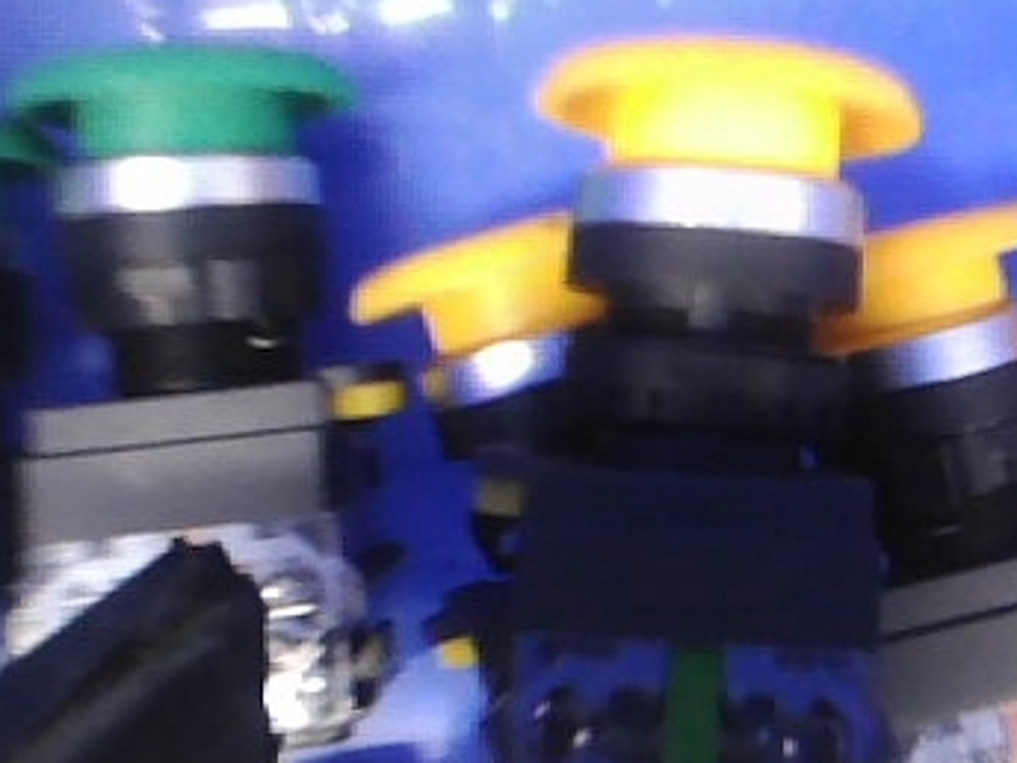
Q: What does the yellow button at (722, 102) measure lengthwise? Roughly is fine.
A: 0.04 m
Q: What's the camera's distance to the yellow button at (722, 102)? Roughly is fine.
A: 0.14 m
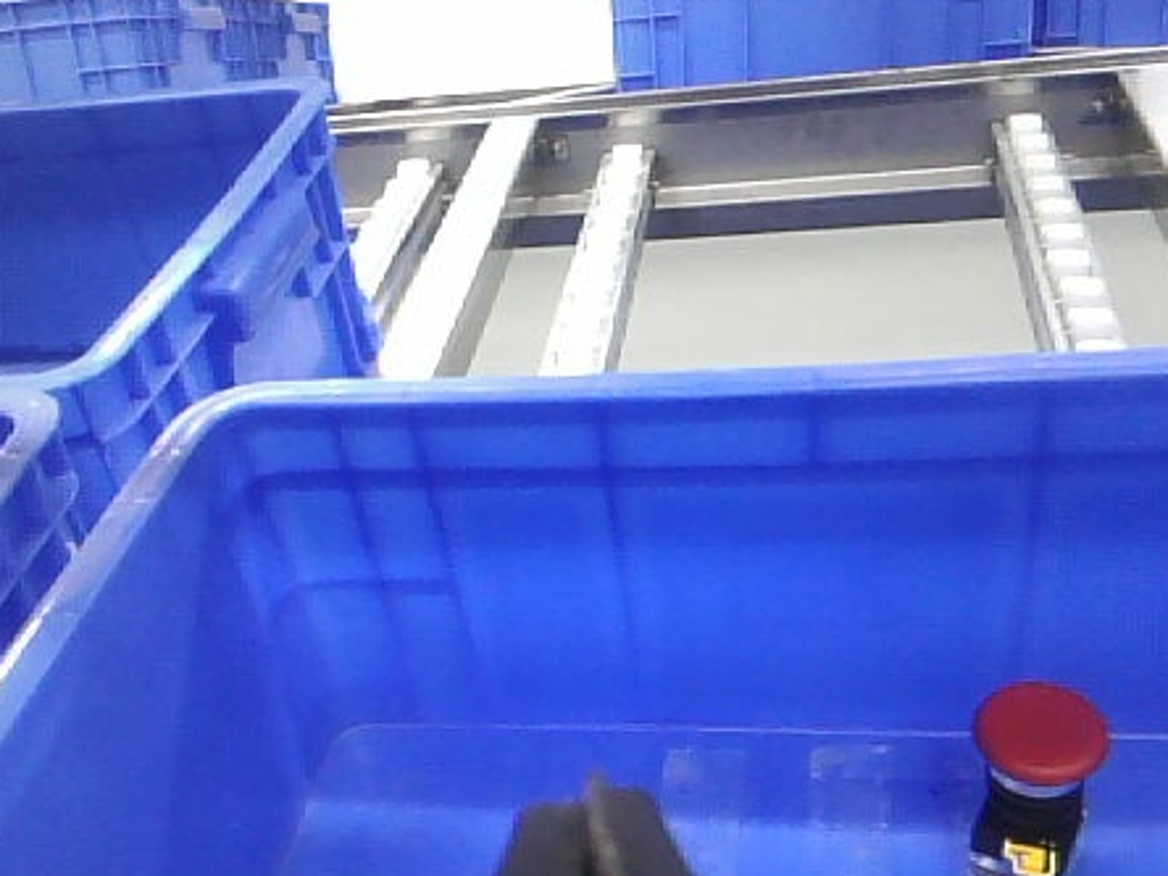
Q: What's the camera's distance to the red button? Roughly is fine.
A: 0.40 m
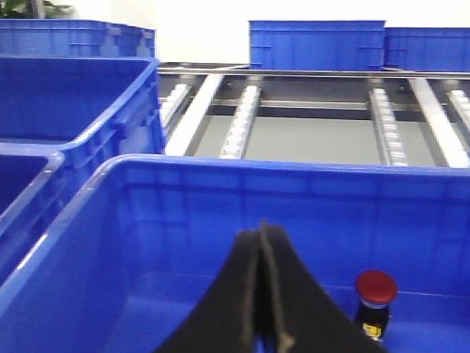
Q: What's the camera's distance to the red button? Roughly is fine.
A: 0.44 m
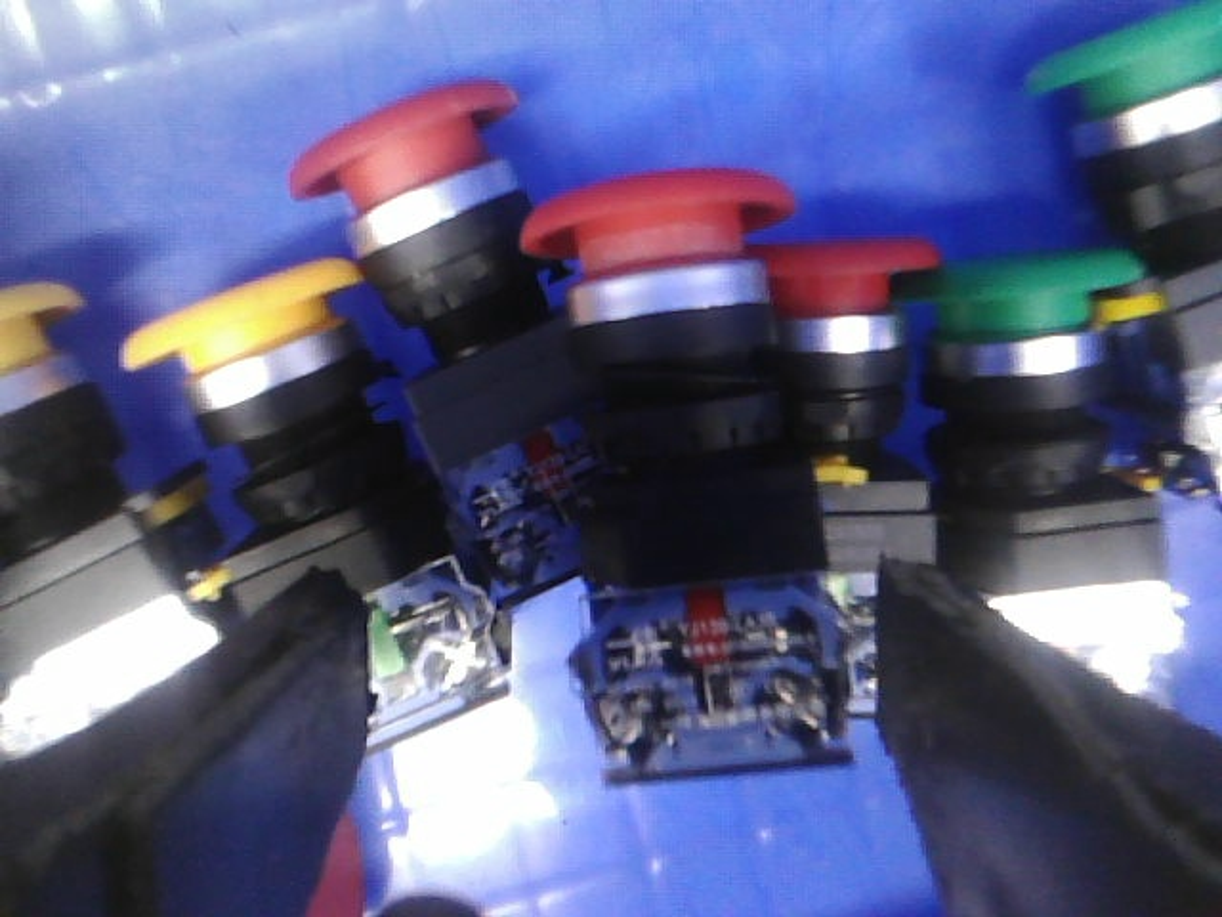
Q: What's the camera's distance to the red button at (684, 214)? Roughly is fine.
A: 0.12 m
